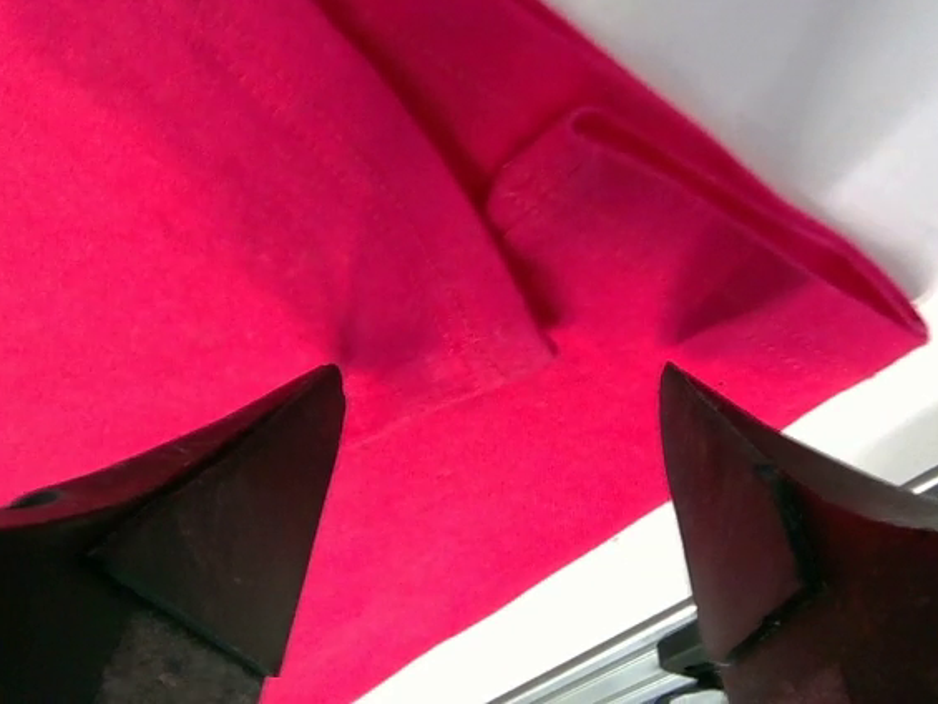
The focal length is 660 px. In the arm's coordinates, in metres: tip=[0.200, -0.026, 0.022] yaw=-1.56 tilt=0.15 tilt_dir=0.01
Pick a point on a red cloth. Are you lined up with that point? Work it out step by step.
Red cloth: at (288, 140)
Going straight down, the gripper lands at: (498, 373)
Error right in the image ≈ -0.037 m
Error up in the image ≈ 0.055 m
Image right, in the arm's axes = (cos(yaw), sin(yaw)) = (cos(-1.56), sin(-1.56)) = (0.011, -1.000)
Image up, in the arm's axes = (-sin(yaw), cos(yaw)) = (1.000, 0.011)
Move = error right * image right + error up * image up = -0.037 * (0.011, -1.000) + 0.055 * (1.000, 0.011) = (0.055, 0.038) m
Target = tip + move = (0.200, -0.026) + (0.055, 0.038) = (0.255, 0.012) m
Distance to move = sqrt(0.055^2 + 0.038^2) = 0.067 m
Lined up (within 0.02 m)? 0.067 >= 0.02, so no
